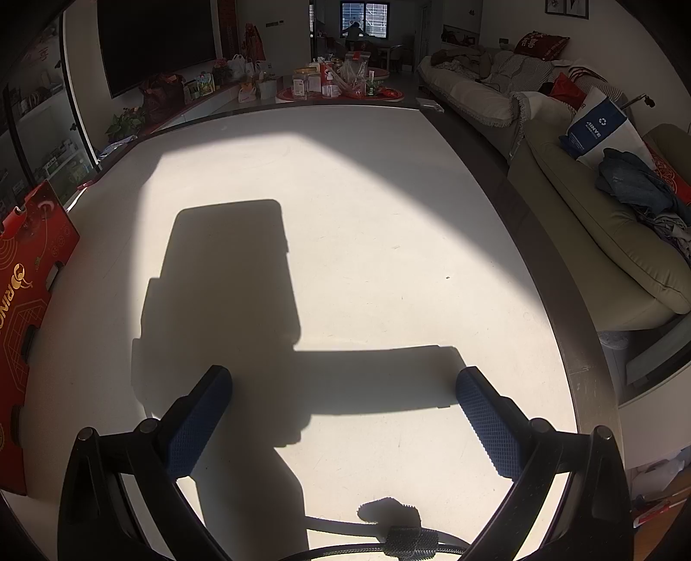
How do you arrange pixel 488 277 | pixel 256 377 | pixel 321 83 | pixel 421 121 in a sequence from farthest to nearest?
pixel 321 83 → pixel 421 121 → pixel 488 277 → pixel 256 377

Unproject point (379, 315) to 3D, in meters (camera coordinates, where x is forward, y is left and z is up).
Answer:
(0.143, -0.022, -0.011)

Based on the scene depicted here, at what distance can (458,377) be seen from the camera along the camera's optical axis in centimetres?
10.9

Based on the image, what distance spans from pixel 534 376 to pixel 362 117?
395mm

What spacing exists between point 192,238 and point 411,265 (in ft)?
0.545

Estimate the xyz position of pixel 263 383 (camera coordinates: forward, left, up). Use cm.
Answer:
(12.0, 3.6, -4.2)

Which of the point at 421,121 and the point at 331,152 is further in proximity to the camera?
the point at 421,121

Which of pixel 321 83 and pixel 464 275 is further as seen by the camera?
pixel 321 83

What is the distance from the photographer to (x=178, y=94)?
5.073 feet

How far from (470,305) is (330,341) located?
0.273ft

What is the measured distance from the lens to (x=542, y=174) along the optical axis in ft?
2.259

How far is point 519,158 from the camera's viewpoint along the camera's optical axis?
831mm

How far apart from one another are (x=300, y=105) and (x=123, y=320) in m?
0.449

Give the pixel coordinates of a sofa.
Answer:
[605, 242]

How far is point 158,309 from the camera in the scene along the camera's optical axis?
149mm

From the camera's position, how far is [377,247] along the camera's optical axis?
6.81 inches

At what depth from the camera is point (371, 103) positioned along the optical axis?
385 mm

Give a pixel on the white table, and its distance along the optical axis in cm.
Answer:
(367, 225), 18.7 cm

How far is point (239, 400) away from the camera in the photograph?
11.7cm
